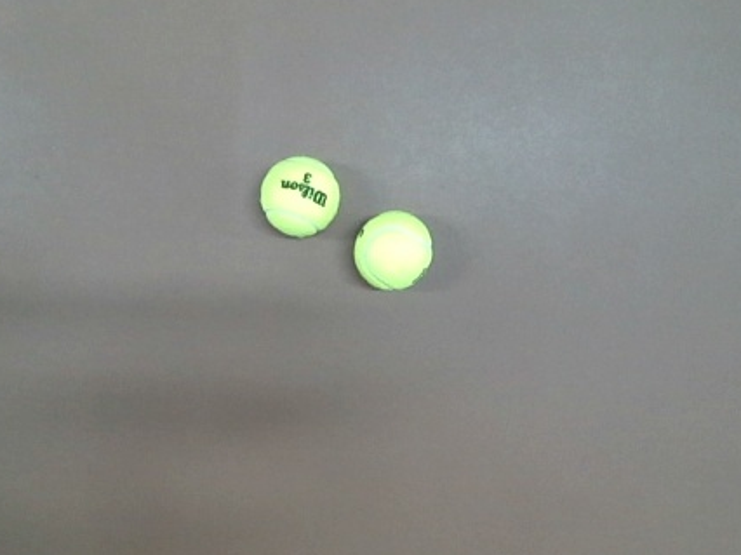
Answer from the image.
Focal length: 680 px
(1) Check whether the yellow-green tennis ball at column 298, row 187 measures more than 3 cm from side to side. Return JSON.
Solution: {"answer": true}
